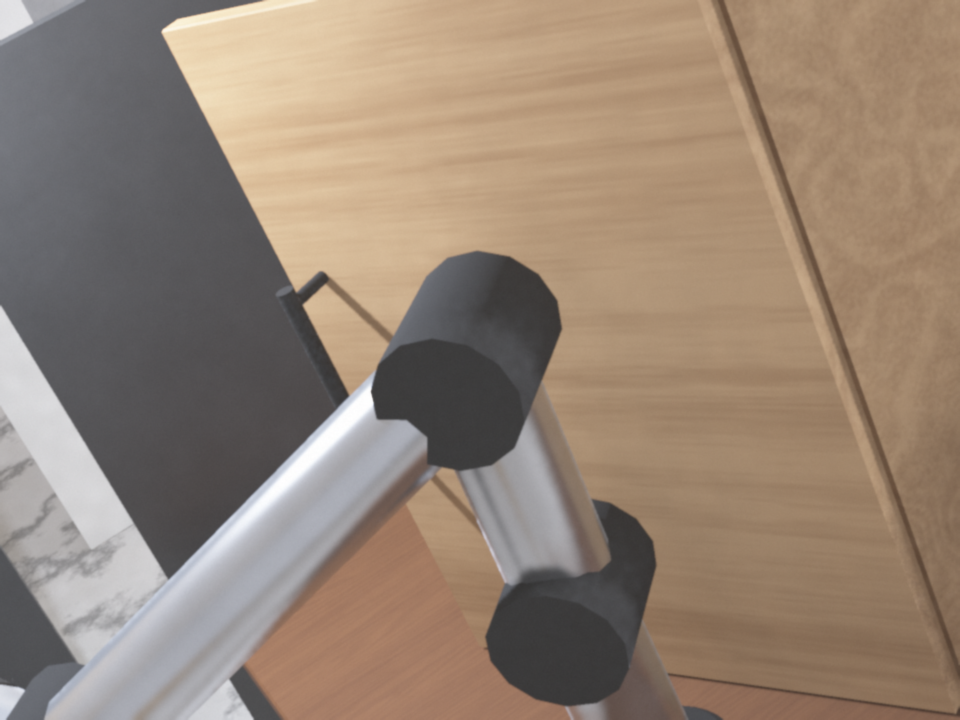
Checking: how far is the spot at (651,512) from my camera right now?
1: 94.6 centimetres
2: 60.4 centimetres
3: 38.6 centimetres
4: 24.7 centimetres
1: 94.6 centimetres
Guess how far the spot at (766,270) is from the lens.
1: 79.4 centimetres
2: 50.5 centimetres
1: 79.4 centimetres
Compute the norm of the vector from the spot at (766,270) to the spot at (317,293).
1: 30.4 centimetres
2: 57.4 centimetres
1: 30.4 centimetres
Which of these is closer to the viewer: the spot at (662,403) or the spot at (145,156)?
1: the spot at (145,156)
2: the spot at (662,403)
2: the spot at (662,403)
